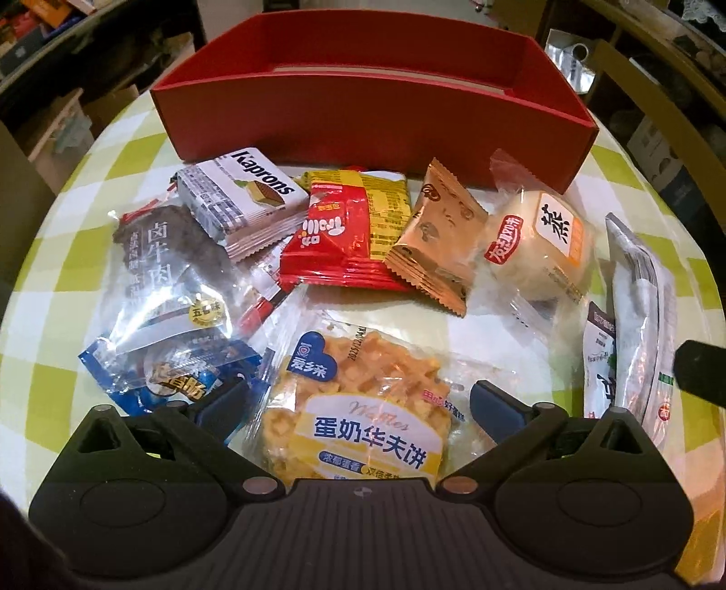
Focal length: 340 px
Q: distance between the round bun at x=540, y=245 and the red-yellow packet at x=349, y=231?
approx. 8.8 cm

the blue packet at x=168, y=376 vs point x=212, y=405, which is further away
the blue packet at x=168, y=376

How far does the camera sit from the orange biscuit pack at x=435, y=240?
approx. 16.2 cm

